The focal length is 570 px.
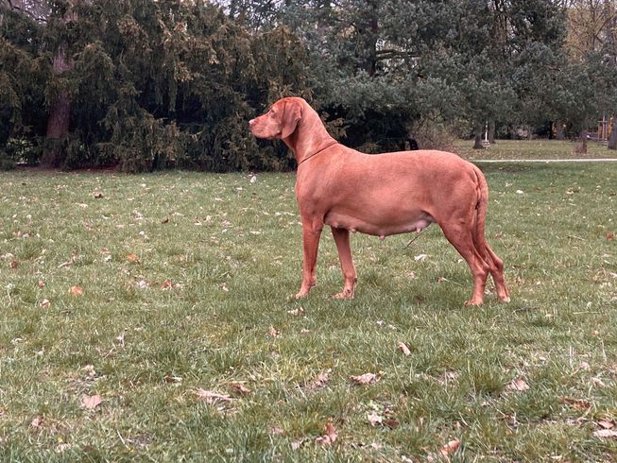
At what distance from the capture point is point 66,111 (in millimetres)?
18881

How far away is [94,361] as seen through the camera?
3.63 metres

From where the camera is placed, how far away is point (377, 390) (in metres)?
3.12

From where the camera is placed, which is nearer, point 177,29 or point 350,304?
point 350,304

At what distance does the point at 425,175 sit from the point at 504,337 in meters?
1.46

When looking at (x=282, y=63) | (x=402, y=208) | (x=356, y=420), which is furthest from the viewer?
(x=282, y=63)

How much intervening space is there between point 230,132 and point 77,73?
193 inches

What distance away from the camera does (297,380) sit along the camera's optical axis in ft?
10.9

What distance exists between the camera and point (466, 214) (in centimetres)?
461

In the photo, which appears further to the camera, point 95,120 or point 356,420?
point 95,120

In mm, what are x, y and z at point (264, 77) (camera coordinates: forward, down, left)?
(18662, -5055, 1461)

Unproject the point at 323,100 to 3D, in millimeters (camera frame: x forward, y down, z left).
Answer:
(18411, -4254, -492)

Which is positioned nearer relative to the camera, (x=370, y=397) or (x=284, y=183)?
(x=370, y=397)

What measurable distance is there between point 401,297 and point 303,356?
1716 millimetres

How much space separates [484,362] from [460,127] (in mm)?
19821

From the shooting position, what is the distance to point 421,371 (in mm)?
3402

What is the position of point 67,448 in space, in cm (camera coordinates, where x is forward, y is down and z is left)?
(258, 98, 109)

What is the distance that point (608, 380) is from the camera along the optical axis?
3185 mm

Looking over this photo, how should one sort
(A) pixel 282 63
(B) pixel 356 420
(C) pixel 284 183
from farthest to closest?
(A) pixel 282 63 → (C) pixel 284 183 → (B) pixel 356 420

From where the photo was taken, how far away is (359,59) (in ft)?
60.3

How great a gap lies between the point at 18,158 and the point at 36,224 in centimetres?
1227

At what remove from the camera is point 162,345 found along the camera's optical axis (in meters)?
3.85

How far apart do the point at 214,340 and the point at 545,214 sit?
7.72 meters
